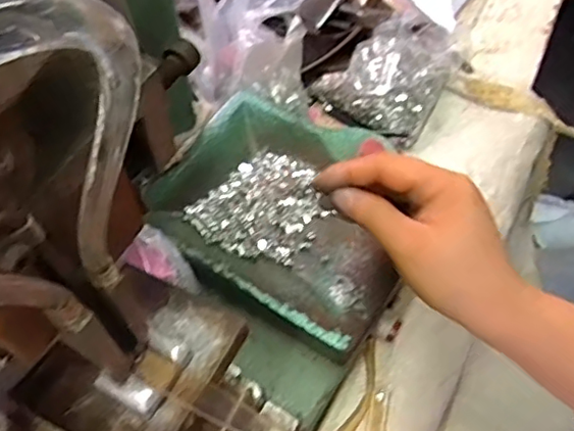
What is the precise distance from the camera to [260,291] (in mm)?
408

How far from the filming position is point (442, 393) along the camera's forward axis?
48.0 cm

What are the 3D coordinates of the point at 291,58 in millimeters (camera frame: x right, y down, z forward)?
(4, -154, 585)

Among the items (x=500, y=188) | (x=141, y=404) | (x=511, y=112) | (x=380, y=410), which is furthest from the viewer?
(x=511, y=112)

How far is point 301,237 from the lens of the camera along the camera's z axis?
0.446m

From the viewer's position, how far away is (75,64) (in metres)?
0.174

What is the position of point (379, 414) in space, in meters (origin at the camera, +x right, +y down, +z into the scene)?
(0.066, 0.141, 0.422)

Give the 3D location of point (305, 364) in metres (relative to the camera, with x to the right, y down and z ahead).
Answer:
(0.013, 0.102, 0.410)

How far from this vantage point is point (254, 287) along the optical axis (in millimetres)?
408

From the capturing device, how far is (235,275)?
0.414m

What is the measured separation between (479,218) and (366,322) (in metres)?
0.108

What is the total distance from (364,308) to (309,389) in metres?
0.066

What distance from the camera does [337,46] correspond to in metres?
0.648

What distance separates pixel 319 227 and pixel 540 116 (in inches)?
12.90

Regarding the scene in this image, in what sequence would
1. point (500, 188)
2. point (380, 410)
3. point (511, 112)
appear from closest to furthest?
point (380, 410), point (500, 188), point (511, 112)

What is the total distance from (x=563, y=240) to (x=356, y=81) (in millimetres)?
412

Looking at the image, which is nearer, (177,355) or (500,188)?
(177,355)

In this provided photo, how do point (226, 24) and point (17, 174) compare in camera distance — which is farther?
point (226, 24)

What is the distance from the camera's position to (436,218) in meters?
0.340

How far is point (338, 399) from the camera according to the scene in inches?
17.30

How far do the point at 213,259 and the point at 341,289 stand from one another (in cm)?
9.2

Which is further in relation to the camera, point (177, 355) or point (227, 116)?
point (227, 116)
